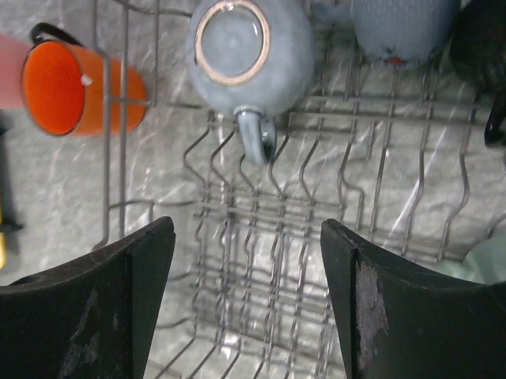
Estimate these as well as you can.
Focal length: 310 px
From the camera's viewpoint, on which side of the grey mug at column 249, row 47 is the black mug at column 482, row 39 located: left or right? right
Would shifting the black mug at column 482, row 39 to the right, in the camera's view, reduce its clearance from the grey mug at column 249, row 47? no
